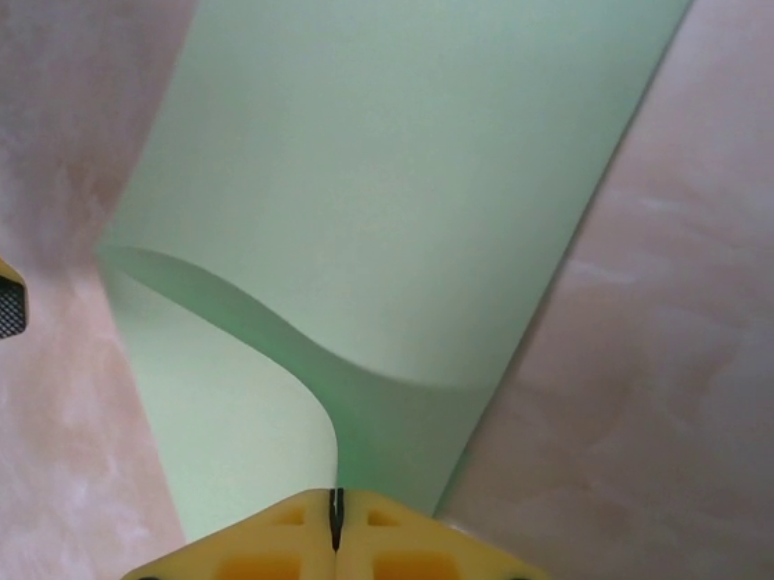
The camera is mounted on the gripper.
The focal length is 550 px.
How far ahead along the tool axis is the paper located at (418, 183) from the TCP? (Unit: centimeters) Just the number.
3.9
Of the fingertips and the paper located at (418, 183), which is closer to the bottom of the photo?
the fingertips
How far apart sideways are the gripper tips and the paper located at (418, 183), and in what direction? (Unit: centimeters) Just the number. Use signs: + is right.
1.6
